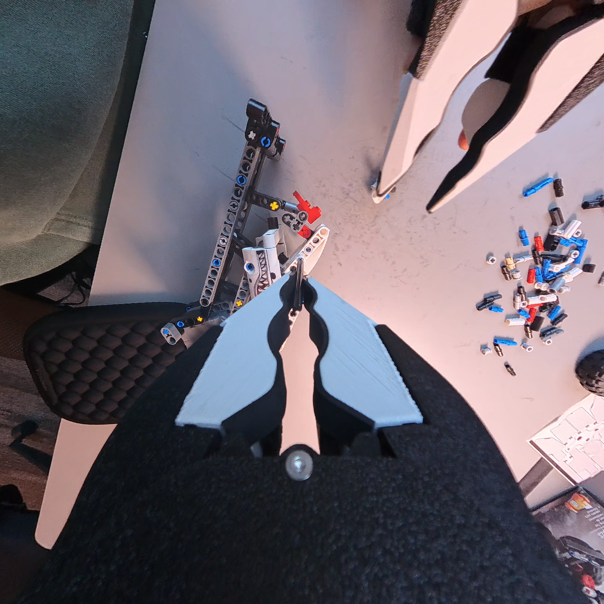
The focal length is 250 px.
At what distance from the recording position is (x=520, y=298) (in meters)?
0.262

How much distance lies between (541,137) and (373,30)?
0.168 meters

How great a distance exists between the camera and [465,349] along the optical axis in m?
0.283

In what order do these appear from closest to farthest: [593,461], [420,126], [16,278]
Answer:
[420,126]
[16,278]
[593,461]

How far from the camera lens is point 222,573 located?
0.039m

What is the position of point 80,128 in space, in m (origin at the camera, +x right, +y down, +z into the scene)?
(-0.145, -0.113, 0.165)

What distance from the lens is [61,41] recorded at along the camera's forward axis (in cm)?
13.9

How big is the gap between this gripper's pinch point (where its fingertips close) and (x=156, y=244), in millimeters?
157

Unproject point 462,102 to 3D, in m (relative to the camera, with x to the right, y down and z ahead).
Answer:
(0.132, -0.164, 0.208)

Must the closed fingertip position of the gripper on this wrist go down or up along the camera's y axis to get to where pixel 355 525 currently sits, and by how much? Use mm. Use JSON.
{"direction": "down", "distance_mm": 53}

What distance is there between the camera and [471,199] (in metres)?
0.233

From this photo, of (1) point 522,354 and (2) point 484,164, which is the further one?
(1) point 522,354

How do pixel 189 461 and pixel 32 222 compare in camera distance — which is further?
pixel 32 222

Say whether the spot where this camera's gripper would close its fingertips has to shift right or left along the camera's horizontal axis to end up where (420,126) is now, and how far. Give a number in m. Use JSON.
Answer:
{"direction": "right", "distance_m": 0.064}

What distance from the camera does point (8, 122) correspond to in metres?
0.132

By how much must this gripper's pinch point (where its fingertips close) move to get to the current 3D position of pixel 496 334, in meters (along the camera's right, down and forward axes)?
(0.215, 0.050, 0.127)

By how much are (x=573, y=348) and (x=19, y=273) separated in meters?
0.556

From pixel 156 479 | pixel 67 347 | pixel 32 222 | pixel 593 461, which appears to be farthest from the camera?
pixel 593 461

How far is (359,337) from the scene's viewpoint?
3.57 inches

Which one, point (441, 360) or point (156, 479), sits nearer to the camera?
point (156, 479)

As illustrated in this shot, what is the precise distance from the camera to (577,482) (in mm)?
350

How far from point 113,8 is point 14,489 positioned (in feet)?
3.731

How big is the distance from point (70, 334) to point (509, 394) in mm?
476

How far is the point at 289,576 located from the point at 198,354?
2.37 inches

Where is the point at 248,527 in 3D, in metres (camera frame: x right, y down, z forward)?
(-0.009, 0.039, 0.043)

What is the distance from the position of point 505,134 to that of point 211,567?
0.210m

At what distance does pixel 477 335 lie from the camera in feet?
0.914
